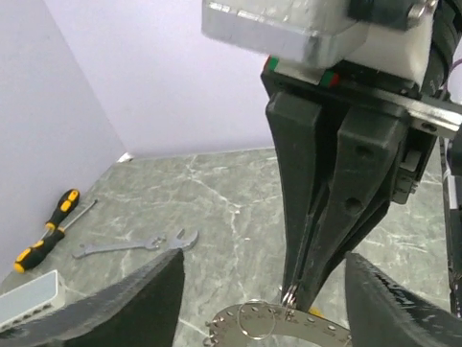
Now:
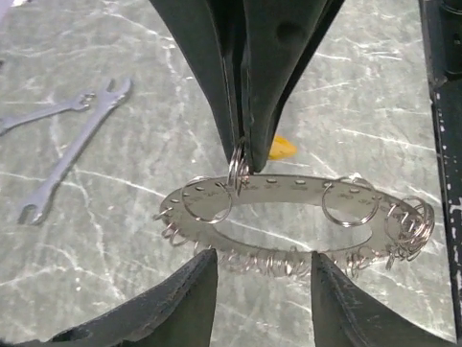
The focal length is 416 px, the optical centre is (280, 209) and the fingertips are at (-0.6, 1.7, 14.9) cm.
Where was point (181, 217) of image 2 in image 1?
[227, 329]
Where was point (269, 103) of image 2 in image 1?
[327, 253]
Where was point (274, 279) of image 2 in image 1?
out of view
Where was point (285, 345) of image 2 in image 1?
out of view
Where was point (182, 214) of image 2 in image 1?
[230, 327]
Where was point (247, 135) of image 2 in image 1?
[304, 276]
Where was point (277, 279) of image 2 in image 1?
out of view
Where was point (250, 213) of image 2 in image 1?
out of view
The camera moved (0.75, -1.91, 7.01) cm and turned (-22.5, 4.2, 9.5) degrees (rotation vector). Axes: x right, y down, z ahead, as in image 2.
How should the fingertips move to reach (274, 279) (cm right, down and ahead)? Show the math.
In image 1: out of view, so can't triangulate
Depth by eye: about 36.9 cm
Right of the camera = (x - centre x) * depth / focal length = (274 - 280) * 36.9 / 416 = -0.5 cm
Down from the camera = (y - centre y) * depth / focal length = (279 - 209) * 36.9 / 416 = 6.2 cm
From the fingertips = (right, down, depth) - fingertips = (-0.5, 6.2, 36.9) - (-0.6, 1.7, 14.9) = (0.1, 4.5, 22.0) cm
Between the fingers? no
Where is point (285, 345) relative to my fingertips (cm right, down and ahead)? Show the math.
In image 1: out of view, so can't triangulate
Depth by eye: about 34.1 cm
Right of the camera = (x - centre x) * depth / focal length = (285 - 280) * 34.1 / 416 = 0.4 cm
Down from the camera = (y - centre y) * depth / focal length = (345 - 209) * 34.1 / 416 = 11.1 cm
From the fingertips = (right, down, depth) - fingertips = (0.4, 11.1, 34.1) - (-0.6, 1.7, 14.9) = (1.0, 9.4, 19.2) cm
Between the fingers? no
